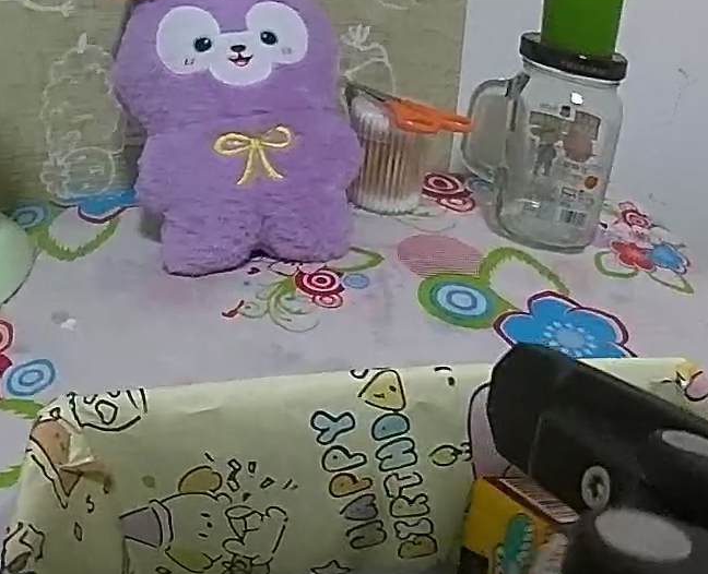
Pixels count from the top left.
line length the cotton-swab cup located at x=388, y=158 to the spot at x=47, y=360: 26 centimetres
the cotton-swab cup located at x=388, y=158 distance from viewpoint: 46 centimetres
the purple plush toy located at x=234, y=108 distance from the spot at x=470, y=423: 26 centimetres
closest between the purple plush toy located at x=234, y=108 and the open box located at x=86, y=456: The open box
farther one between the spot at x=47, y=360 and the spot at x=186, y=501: The spot at x=47, y=360
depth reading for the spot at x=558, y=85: 41 centimetres
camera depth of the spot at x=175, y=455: 17 centimetres
